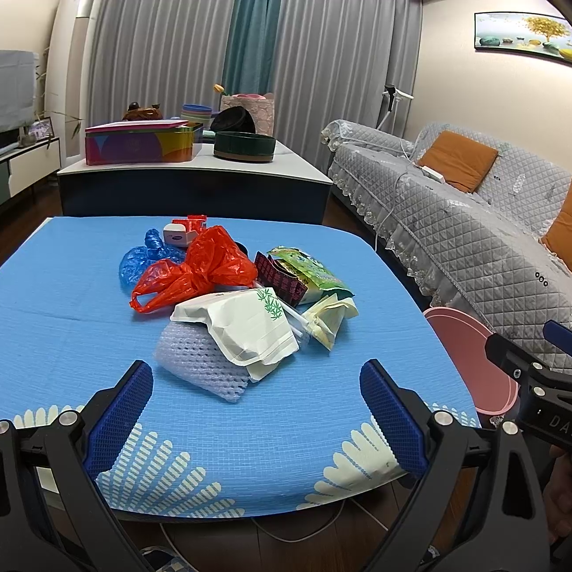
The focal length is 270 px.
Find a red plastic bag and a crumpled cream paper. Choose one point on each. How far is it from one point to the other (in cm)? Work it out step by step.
Red plastic bag: pixel (204, 268), depth ≈ 29.3 cm
Crumpled cream paper: pixel (328, 317), depth ≈ 27.8 cm
Difference in the image plane ≈ 14.3 cm
Depth difference = 29.3 − 27.8 = 1.5 cm
Straight-line distance = √(difference in the image plane² + depth difference²) = √(14.3² + 1.5²) = 14.4 cm
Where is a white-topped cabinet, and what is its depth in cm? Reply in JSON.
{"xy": [191, 176], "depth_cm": 47.8}
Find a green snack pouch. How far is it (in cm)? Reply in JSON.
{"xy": [310, 272], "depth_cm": 34.7}
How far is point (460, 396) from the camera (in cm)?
24.0
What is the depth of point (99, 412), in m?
0.069
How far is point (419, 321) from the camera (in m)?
0.344
